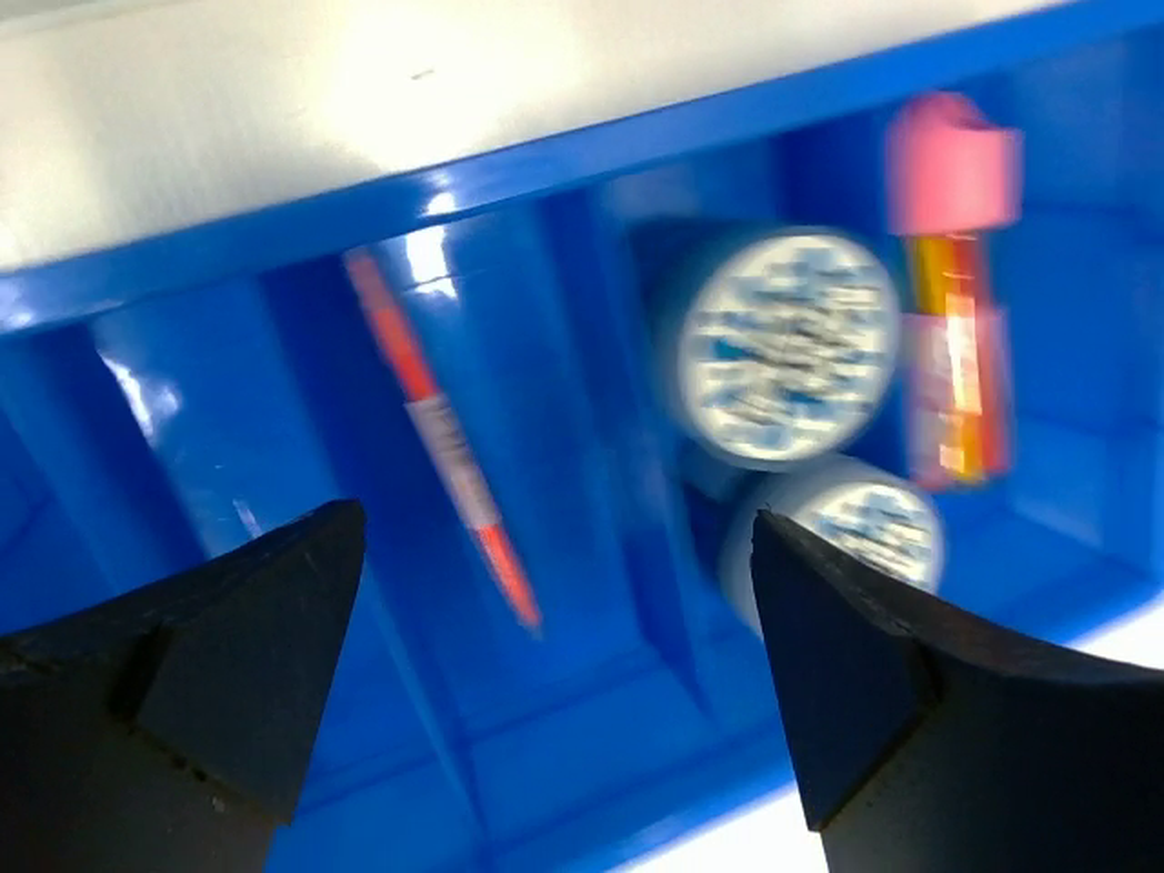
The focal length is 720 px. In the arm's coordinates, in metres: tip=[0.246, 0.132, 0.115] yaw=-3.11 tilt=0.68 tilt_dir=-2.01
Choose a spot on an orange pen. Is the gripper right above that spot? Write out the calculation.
Orange pen: pixel (430, 410)
Where the gripper would land: (468, 416)
Offset right in the image ≈ -0.013 m
Offset up in the image ≈ 0.004 m
Image right, in the arm's axes = (cos(yaw), sin(yaw)) = (cos(-3.11), sin(-3.11)) = (-1.000, -0.032)
Image up, in the arm's axes = (-sin(yaw), cos(yaw)) = (0.032, -1.000)
Move = offset right × image right + offset up × image up = -0.013 × (-1.000, -0.032) + 0.004 × (0.032, -1.000) = (0.013, -0.004) m
Target = tip + move = (0.246, 0.132) + (0.013, -0.004) = (0.259, 0.128) m
Distance to move = √(0.013² + (-0.004)²) = 0.014 m
Lined up (within 0.02 m)? 0.014 < 0.02, so yes
